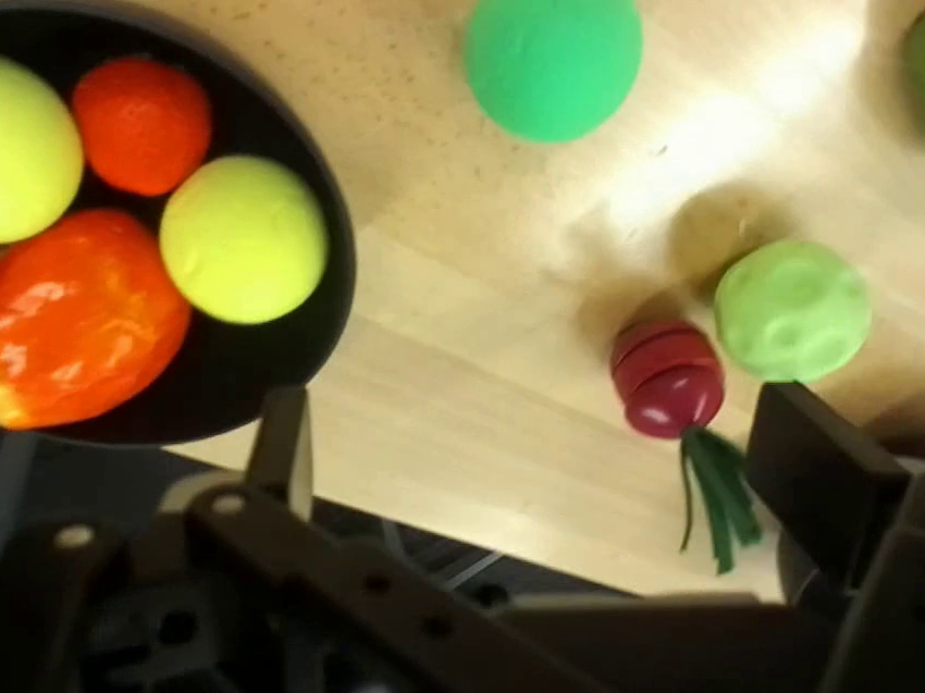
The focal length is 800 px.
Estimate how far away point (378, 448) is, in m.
0.437
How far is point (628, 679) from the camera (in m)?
0.083
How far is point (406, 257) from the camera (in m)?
0.357
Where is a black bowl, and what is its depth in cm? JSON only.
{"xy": [230, 375], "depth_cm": 34.1}
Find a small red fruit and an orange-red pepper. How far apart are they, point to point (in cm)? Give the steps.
Small red fruit: pixel (143, 126), depth ≈ 26.0 cm
Orange-red pepper: pixel (68, 322), depth ≈ 27.6 cm
Offset across the image ≈ 7.0 cm
Depth offset = 27.6 - 26.0 = 1.6 cm
Total distance = √(offset across the image² + depth offset²) = √(7.0² + 1.6²) = 7.2 cm
